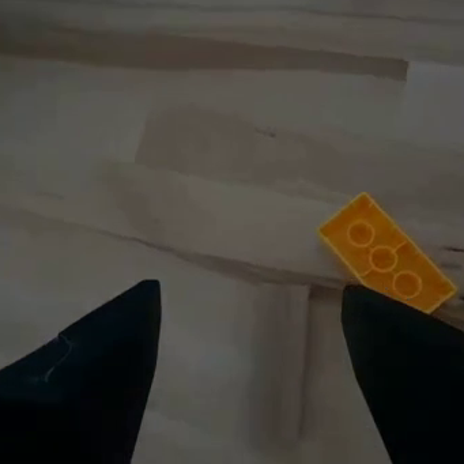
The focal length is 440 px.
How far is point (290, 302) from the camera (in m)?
0.24
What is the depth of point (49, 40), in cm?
32.8
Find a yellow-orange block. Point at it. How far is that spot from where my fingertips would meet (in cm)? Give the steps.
Where the fingertips would meet: pixel (258, 297), depth ~ 10.9 cm
Yellow-orange block: pixel (384, 259), depth ~ 21.6 cm
Ahead = object depth - fingertip depth = 21.6 - 10.9 = 10.7 cm
Right of the fingertips ~ 7.2 cm
Down from the fingertips ~ 0.0 cm
Distance = sqrt(ahead**2 + right**2 + down**2) = sqrt(10.7**2 + 7.2**2 + 0.0**2) = 12.9 cm
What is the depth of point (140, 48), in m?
0.30
